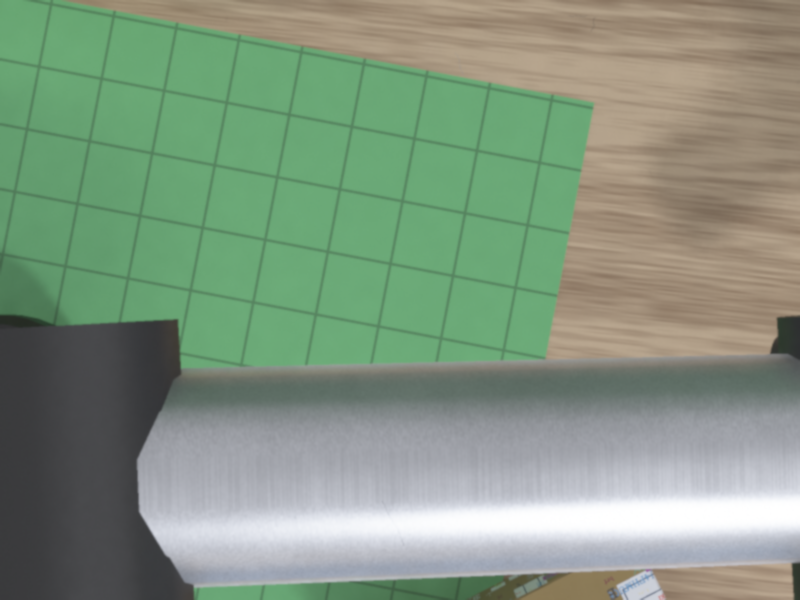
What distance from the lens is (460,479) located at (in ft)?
1.563

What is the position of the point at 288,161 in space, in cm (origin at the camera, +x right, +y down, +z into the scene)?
(-4.7, -5.8, 88.1)

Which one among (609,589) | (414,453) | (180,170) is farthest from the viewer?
(180,170)

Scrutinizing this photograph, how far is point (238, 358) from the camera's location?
34.66 inches

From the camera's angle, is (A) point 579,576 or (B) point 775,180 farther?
(B) point 775,180

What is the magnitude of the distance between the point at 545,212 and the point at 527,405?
1.321ft

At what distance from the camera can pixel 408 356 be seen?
0.880m

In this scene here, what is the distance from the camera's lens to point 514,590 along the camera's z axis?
32.99 inches

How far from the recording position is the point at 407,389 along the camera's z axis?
0.485 m

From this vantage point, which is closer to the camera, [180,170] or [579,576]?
[579,576]

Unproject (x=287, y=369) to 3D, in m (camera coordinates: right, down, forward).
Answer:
(-0.027, 0.016, 0.492)

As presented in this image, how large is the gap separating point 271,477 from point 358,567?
32mm

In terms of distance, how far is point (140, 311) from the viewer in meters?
0.880

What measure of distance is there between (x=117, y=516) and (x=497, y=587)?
1.402ft

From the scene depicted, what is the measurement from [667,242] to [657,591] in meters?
0.153

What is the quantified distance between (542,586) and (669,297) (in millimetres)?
143

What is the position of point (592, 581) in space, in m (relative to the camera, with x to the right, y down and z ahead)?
(0.075, 0.110, 0.816)

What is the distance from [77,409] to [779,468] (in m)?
0.163

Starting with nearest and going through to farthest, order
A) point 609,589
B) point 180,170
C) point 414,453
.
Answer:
point 414,453 < point 609,589 < point 180,170

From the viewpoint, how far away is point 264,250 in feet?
2.889

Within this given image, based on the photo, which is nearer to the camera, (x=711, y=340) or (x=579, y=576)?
(x=579, y=576)

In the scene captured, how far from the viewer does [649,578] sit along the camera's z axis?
0.816m

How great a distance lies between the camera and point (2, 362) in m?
0.453
